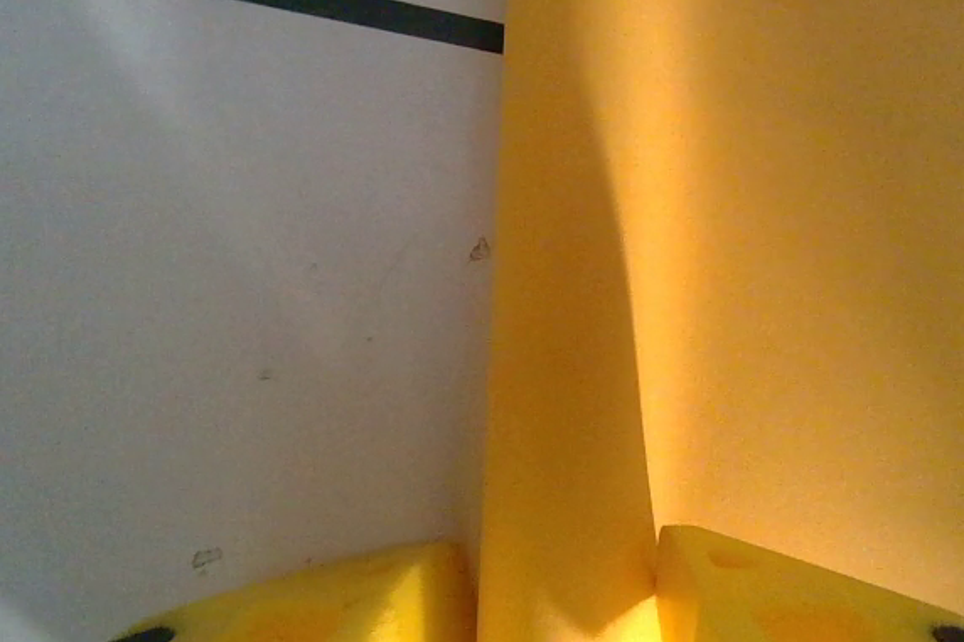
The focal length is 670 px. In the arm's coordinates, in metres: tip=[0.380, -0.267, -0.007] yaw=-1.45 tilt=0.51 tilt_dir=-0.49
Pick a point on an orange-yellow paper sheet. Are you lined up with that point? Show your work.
Orange-yellow paper sheet: pixel (762, 108)
Spot straight below the gripper: (546, 556)
Error right in the picture ≈ 0.028 m
Error up in the picture ≈ 0.061 m
Picture right, in the arm's axes = (cos(yaw), sin(yaw)) = (cos(-1.45), sin(-1.45)) = (0.121, -0.993)
Picture up, in the arm's axes = (-sin(yaw), cos(yaw)) = (0.993, 0.121)
Move = error right × picture right + error up × picture up = 0.028 × (0.121, -0.993) + 0.061 × (0.993, 0.121) = (0.064, -0.020) m
Target = tip + move = (0.380, -0.267) + (0.064, -0.020) = (0.444, -0.287) m
Length of the move = √(0.064² + (-0.020)²) = 0.067 m
Lined up (within 0.02 m)? 0.067 ≥ 0.02, so no
